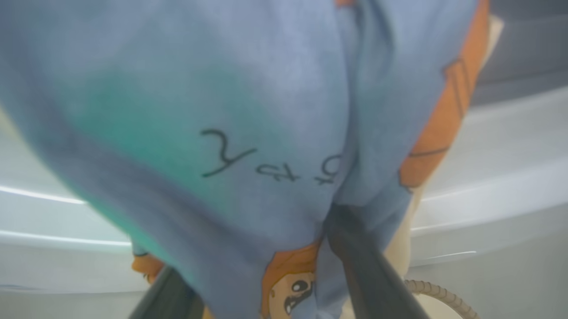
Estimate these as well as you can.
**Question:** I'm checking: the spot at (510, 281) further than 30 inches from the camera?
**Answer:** nope

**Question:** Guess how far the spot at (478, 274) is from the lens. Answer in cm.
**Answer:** about 30.3 centimeters

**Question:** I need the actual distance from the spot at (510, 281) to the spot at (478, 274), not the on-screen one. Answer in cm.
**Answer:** about 5.5 centimeters

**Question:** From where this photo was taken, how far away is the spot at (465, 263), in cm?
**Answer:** about 30.9 centimeters

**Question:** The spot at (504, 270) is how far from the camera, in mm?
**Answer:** about 312 millimeters

